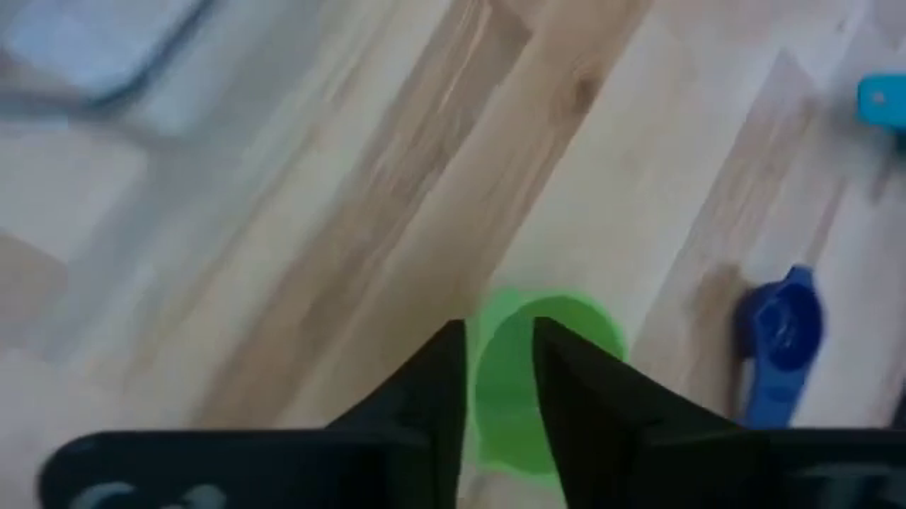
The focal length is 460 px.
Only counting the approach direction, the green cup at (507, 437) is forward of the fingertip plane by 2.1 inches.
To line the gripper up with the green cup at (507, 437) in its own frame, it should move 0.4 inches to the right and 3.0 inches down.
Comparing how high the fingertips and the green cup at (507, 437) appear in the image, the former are higher.
